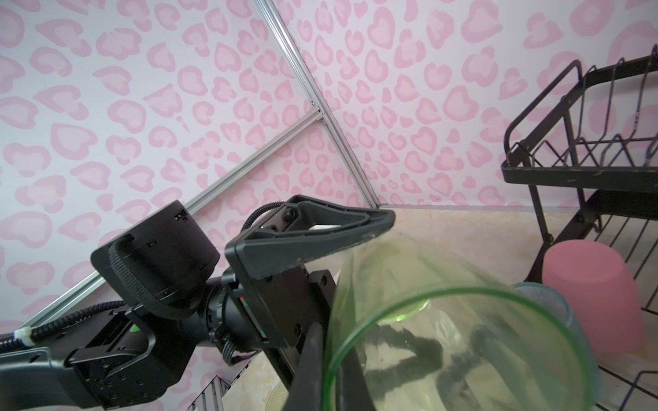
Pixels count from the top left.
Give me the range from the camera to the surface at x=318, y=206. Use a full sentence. The depth at the surface at x=318, y=206 is 0.15 m.
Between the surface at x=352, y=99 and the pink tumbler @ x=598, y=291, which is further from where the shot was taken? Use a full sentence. Of the pink tumbler @ x=598, y=291 and the surface at x=352, y=99, the more distant from the viewpoint is the surface at x=352, y=99.
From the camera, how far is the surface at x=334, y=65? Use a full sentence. Measured from the camera, the surface at x=334, y=65 is 0.66 m away.
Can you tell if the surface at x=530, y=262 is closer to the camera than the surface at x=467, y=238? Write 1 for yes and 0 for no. 1
